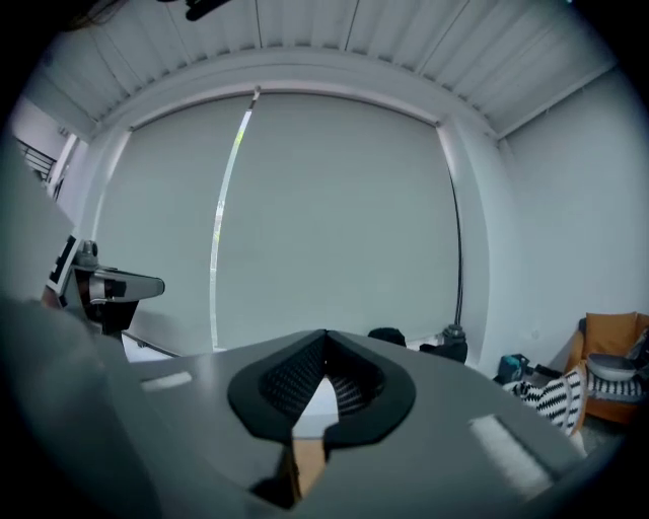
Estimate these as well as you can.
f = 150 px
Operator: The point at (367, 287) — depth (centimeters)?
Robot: 86.4
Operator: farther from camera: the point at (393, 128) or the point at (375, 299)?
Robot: point at (393, 128)
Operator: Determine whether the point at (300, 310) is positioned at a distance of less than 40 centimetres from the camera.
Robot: Nope.
